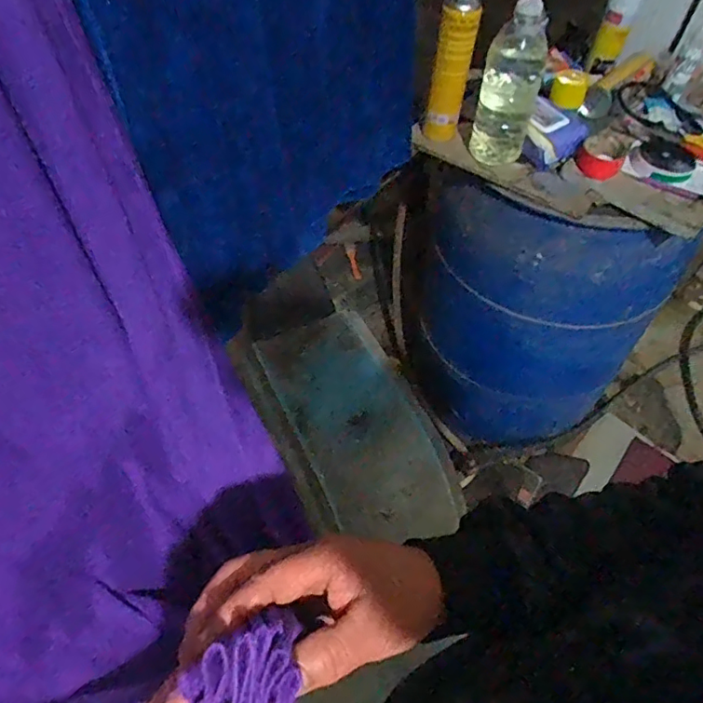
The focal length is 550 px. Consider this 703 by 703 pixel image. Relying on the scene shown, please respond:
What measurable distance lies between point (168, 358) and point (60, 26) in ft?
0.84

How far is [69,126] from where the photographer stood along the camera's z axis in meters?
0.39

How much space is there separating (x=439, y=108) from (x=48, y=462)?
2.834 ft

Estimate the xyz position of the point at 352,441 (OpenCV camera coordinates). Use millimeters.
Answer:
(2, 215, 1322)

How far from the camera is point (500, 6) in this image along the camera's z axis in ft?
2.77

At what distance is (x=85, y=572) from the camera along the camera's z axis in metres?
0.52

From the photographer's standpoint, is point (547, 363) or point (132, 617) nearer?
point (132, 617)

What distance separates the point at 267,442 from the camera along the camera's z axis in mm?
543

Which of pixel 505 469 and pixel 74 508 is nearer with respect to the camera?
pixel 74 508

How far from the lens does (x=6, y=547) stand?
49.2 centimetres

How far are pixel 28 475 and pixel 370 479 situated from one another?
0.90 m

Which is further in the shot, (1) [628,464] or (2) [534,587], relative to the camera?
(1) [628,464]

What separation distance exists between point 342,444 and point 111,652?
85.8 centimetres

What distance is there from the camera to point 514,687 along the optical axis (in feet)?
1.00

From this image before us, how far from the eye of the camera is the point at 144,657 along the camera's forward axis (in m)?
0.48

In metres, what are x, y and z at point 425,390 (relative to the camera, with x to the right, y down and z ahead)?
(0.234, 0.123, 1.736)

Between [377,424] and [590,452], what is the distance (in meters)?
0.73

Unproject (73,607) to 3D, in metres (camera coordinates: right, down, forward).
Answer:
(-0.255, 0.235, 0.514)

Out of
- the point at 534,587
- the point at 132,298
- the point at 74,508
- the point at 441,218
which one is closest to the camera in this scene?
the point at 534,587

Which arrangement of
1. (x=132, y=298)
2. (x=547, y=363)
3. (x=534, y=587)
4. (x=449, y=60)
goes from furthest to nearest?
(x=547, y=363)
(x=449, y=60)
(x=132, y=298)
(x=534, y=587)

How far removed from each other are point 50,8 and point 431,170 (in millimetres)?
903

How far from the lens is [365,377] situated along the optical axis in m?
1.41

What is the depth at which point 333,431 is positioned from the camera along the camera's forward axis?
1.33 meters
